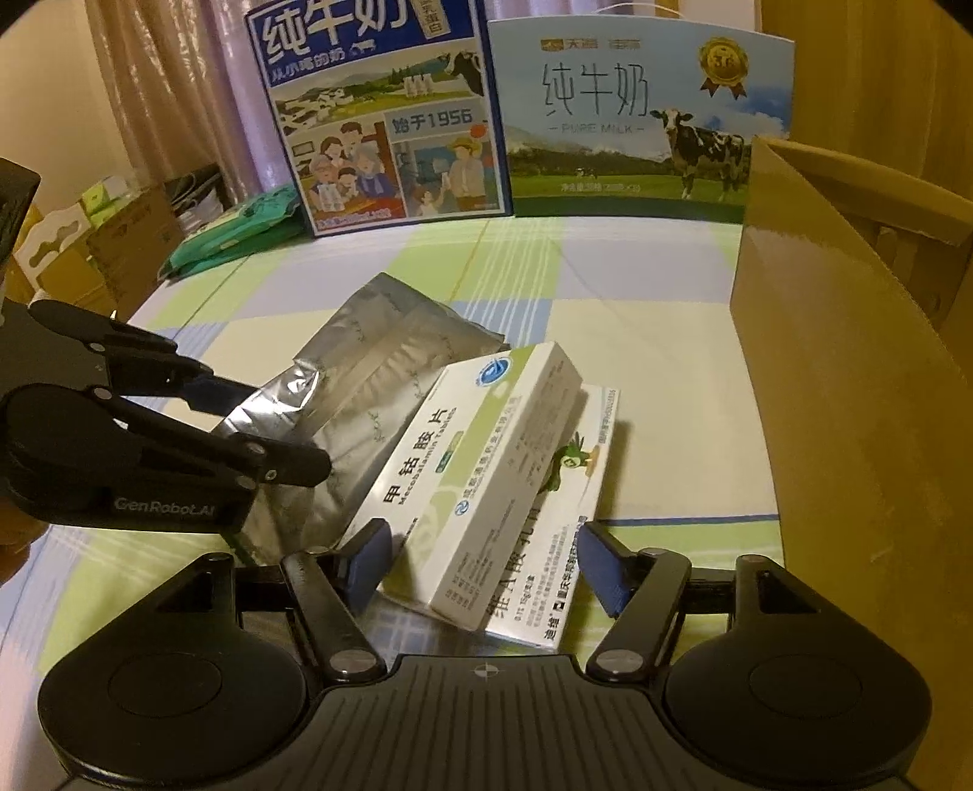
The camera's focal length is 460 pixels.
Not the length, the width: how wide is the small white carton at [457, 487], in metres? approx. 0.062 m
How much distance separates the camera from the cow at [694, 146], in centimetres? approx. 32.1 cm
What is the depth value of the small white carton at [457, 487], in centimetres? approx. 16.1 cm
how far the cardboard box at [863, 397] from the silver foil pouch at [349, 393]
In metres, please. approx. 0.204 m
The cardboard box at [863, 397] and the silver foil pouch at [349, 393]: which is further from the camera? the silver foil pouch
